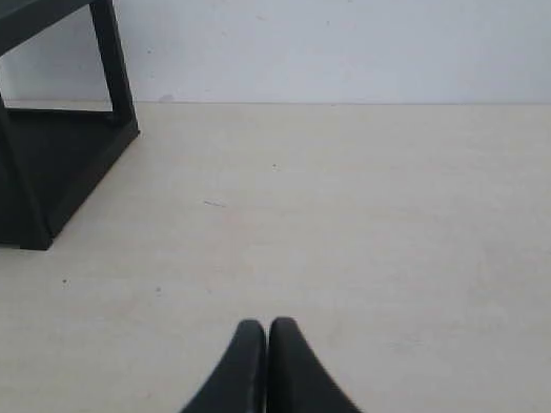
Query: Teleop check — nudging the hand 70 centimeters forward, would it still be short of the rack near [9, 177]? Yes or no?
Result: no
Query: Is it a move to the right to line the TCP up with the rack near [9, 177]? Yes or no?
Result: no
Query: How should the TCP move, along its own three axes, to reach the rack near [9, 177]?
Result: left 20.1 centimeters; down 4.2 centimeters; forward 29.8 centimeters
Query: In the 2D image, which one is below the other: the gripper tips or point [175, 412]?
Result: point [175, 412]
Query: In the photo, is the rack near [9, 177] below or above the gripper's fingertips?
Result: above
